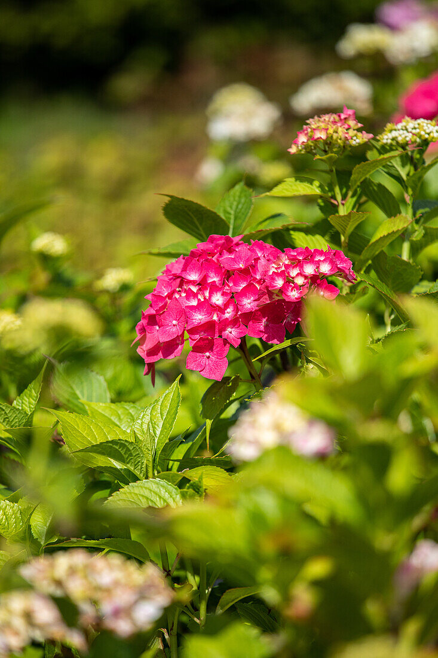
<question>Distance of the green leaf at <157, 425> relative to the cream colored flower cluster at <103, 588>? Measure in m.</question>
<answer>0.224</answer>
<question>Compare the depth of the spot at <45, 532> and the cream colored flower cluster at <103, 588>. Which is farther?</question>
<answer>spot at <45, 532></answer>
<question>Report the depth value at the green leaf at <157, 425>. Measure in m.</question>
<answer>0.806</answer>
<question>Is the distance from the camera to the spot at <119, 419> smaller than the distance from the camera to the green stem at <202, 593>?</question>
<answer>no</answer>
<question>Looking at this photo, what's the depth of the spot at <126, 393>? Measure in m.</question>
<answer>1.057</answer>
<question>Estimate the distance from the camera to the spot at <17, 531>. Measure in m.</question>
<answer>0.769</answer>
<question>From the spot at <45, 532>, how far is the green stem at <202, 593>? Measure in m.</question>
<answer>0.149</answer>
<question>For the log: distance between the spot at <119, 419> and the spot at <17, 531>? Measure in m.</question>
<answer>0.169</answer>
